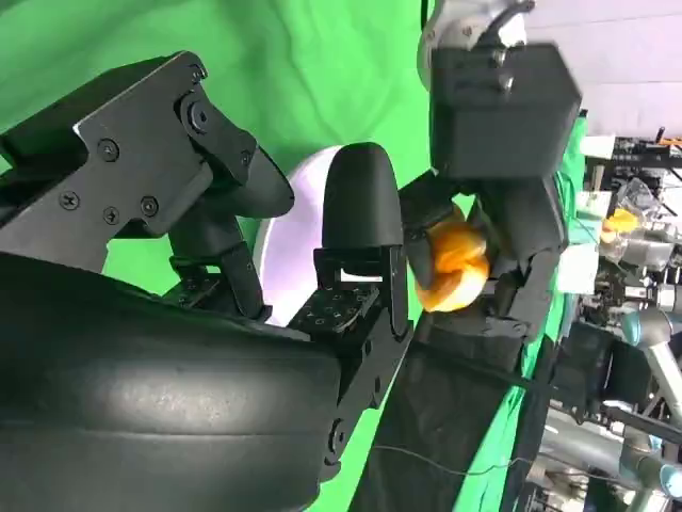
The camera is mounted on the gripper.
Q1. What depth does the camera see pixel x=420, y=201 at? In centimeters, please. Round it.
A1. 22 centimeters

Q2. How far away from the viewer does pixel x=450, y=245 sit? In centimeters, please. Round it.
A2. 22 centimeters

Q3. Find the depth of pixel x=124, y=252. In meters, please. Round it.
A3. 0.21 meters

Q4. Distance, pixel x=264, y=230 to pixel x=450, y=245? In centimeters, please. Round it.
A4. 12 centimeters

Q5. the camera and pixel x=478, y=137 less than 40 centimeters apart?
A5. yes

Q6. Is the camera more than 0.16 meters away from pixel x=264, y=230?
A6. yes

